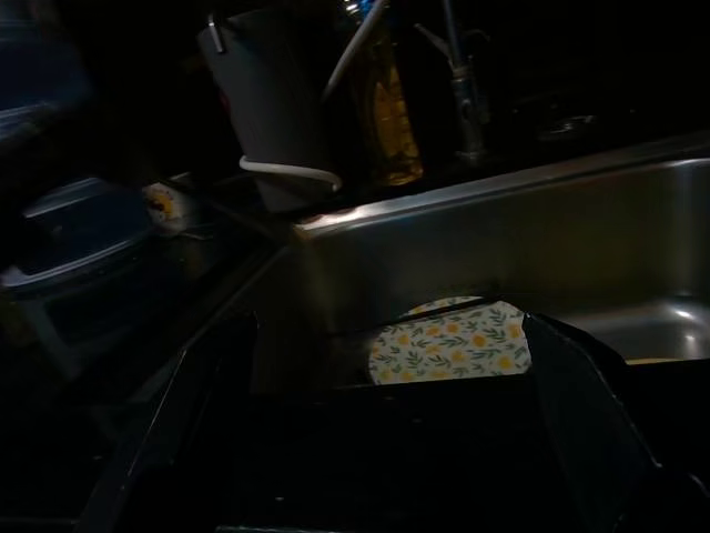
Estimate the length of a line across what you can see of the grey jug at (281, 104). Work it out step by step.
True size ≈ 11.8 cm
Endpoints: (231, 121), (317, 92)
Size in the image = √((317 - 231)² + (121 - 92)²) = 91 px
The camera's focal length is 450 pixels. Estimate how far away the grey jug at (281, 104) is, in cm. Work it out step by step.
Depth = focal length × true size / size in the image = 450 × 11.8 / 91 = 58.4 cm
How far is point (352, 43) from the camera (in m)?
0.491
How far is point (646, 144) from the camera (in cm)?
47.5
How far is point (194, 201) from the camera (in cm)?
72.1
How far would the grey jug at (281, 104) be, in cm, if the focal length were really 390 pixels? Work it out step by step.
Depth = focal length × true size / size in the image = 390 × 11.8 / 91 = 50.6 cm
